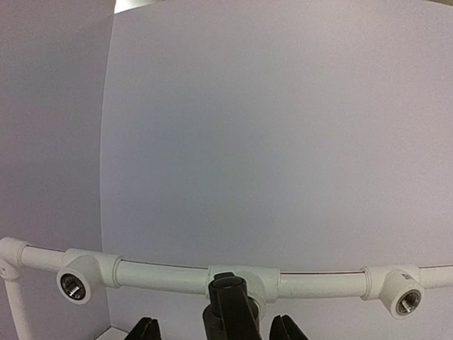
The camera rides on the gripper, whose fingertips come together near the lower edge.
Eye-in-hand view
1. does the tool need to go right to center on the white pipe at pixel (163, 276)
no
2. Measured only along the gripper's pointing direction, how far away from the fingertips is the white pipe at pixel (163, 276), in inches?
~4.5 inches
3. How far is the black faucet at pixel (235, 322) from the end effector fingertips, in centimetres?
~0.8 centimetres
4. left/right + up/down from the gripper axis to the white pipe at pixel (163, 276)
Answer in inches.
1.8 inches left; 3.3 inches down
